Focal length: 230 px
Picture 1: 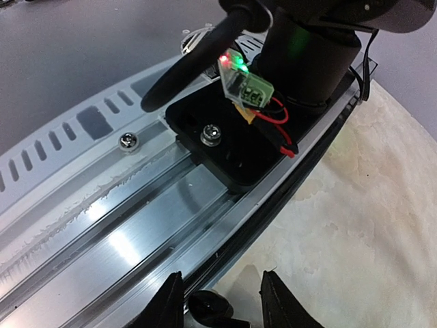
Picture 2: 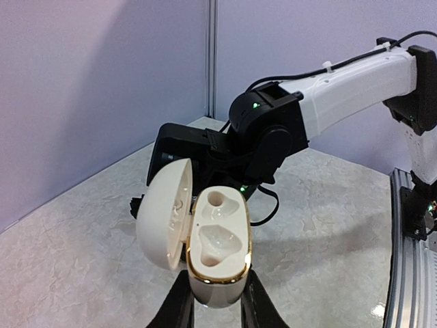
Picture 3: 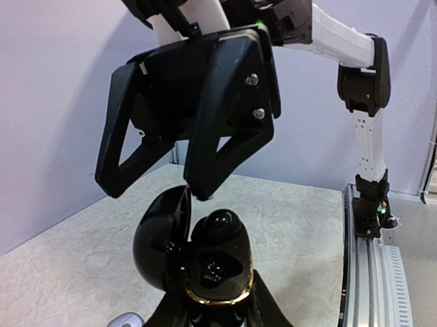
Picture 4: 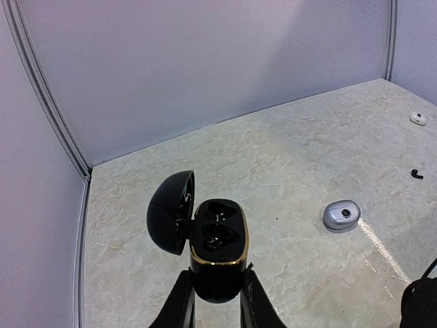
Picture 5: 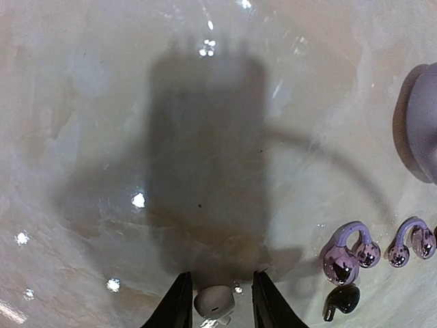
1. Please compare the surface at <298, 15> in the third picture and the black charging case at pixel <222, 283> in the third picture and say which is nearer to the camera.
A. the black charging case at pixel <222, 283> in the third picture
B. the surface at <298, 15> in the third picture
A
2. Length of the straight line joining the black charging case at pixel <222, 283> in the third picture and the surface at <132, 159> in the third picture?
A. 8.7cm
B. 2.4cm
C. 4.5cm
A
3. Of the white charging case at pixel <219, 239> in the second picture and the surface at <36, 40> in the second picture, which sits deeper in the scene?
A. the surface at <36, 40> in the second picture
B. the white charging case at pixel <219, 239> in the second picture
A
